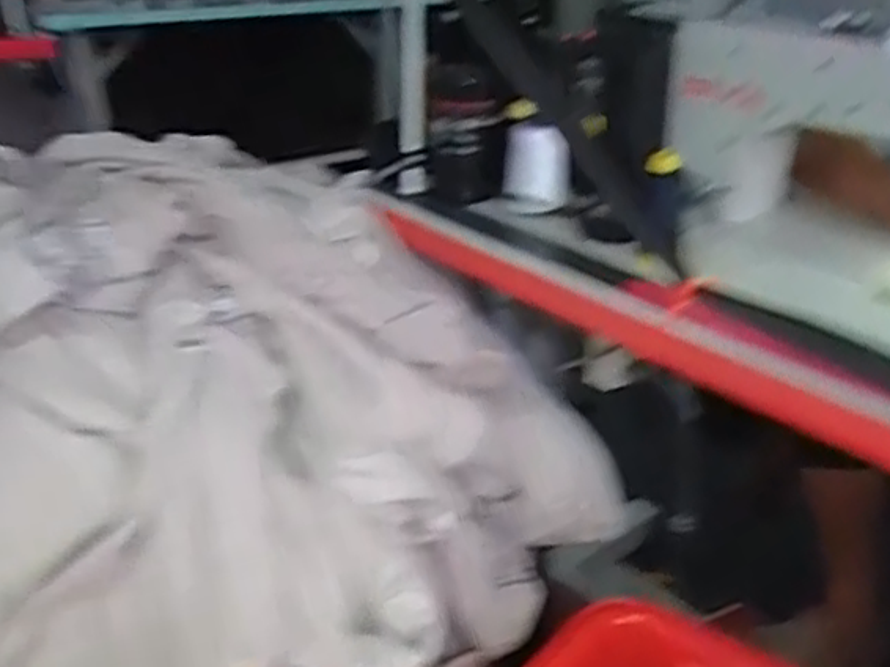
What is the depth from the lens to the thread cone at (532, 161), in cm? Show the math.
Edges: (533, 120), (533, 214)
Actual span across the view ≈ 11.0 cm
Span in the image = 214 - 120 = 94 px
Focal length ≈ 970 px
Depth = focal length * actual span / span in the image = 970 * 11.0 / 94 = 113.5 cm
